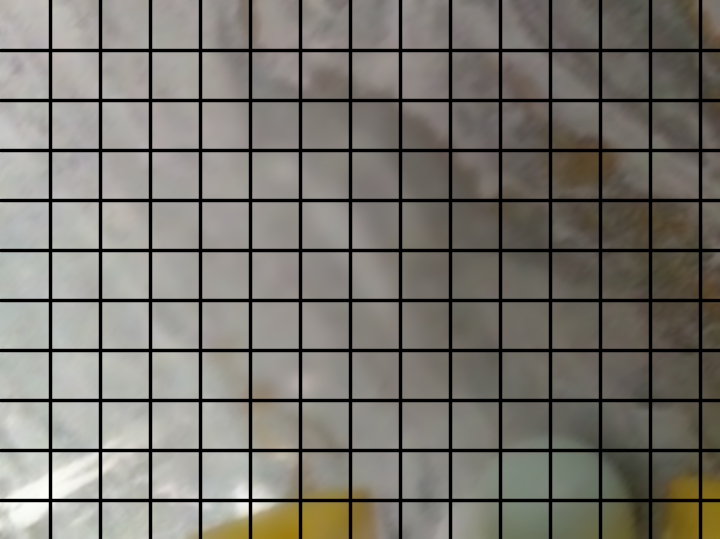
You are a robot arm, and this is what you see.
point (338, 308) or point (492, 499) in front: point (492, 499)
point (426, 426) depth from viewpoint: 11.7 cm
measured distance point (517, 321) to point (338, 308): 2.8 cm
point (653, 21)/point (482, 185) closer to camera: point (653, 21)
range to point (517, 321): 9.9 cm
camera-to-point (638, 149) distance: 8.0 cm
